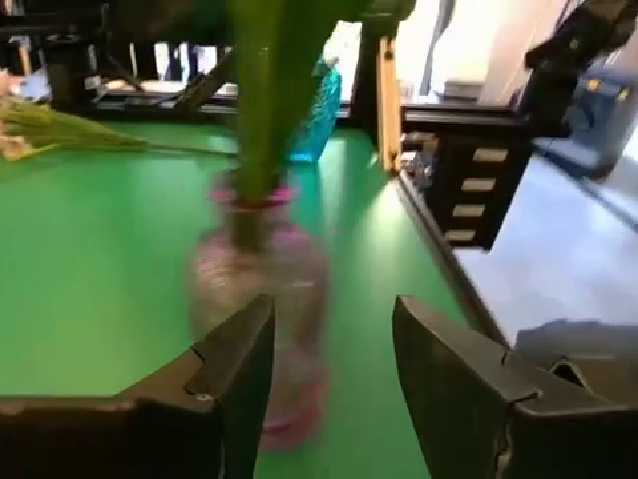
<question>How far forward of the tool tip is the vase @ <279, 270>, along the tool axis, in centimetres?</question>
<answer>About 3.5cm along the axis.</answer>
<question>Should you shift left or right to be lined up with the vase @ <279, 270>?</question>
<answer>For the vase @ <279, 270>, it's left.</answer>
